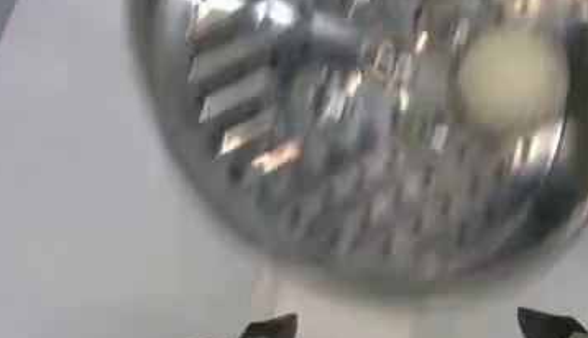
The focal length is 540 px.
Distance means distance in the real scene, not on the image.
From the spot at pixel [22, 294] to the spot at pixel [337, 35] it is 31.7 cm.
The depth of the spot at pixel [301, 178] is 34.4 cm.
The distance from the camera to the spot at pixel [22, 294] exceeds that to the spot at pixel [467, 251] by 11.4 cm.
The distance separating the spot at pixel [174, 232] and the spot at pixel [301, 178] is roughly 17.2 cm.
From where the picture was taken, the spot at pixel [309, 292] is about 28.1 cm away.
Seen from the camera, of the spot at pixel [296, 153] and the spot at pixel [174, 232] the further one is the spot at pixel [174, 232].
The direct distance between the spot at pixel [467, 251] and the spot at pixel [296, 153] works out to 12.8 cm.
